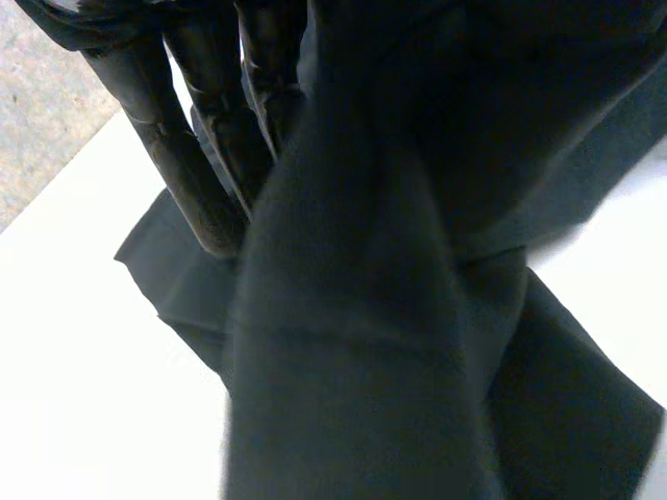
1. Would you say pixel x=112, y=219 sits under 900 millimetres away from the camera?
Yep.
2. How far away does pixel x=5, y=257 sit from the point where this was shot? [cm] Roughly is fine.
53 centimetres.
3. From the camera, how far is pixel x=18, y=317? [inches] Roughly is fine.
17 inches.
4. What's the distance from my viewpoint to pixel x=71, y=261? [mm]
450 millimetres.
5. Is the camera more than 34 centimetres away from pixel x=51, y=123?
Yep.
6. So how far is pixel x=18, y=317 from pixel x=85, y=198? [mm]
165 millimetres.
